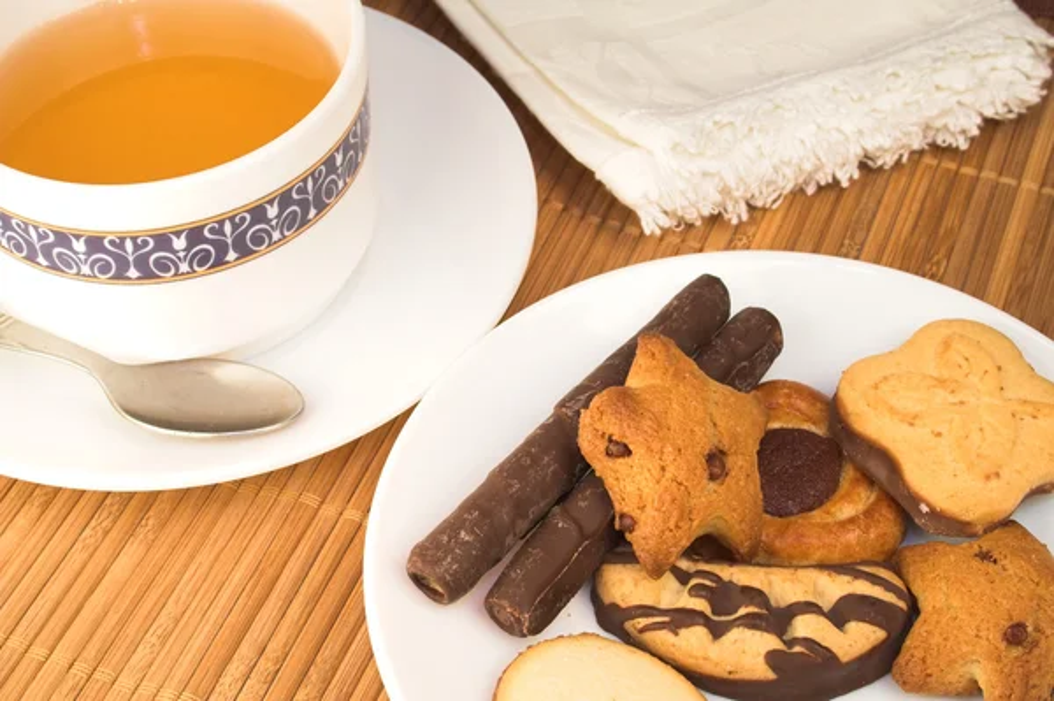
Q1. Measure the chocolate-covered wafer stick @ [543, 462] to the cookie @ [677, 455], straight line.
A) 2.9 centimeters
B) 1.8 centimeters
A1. A

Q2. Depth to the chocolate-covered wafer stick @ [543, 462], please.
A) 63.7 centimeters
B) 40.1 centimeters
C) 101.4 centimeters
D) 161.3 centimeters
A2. B

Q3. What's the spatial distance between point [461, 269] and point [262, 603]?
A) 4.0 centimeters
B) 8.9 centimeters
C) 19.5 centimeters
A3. B

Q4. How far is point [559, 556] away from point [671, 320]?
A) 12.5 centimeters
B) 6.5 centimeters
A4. B

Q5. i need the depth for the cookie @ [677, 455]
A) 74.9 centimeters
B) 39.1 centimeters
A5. B

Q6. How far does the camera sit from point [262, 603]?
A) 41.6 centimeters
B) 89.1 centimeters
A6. A

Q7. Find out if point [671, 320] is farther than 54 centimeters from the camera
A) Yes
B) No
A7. B

